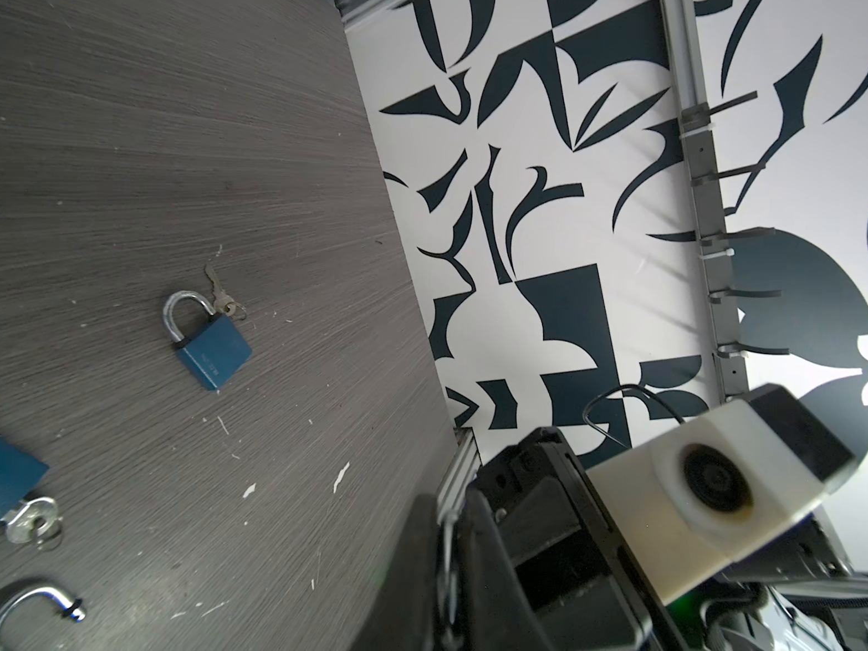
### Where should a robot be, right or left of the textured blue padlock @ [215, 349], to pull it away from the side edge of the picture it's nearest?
right

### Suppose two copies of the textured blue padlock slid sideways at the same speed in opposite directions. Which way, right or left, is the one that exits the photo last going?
right

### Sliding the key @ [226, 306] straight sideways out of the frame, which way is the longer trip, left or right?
right

